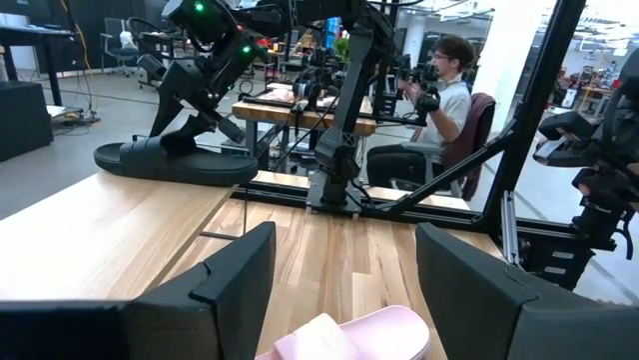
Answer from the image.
What is the true 3D distance from the spot at pixel x=274, y=246 to the spot at pixel x=520, y=116? -> 70.3 centimeters.
distance from camera to the spot at pixel x=355, y=286? -> 53.7 centimeters.
how far away is the spot at pixel x=304, y=119 from the spot at pixel x=365, y=301 -> 138.7 centimeters.
Report the point-to-point distance between the spot at pixel x=124, y=156 and the spot at pixel x=355, y=286. -> 40.8 centimeters.
Quick one: depth of the spot at pixel x=456, y=224? -> 75.4 centimeters.
how far away is the spot at pixel x=124, y=156 from the camera in this shot -> 46.5 centimeters.
is the spot at pixel x=365, y=301 behind the spot at pixel x=520, y=116 depth-wise
Write 1 for yes and 0 for no. -> 0
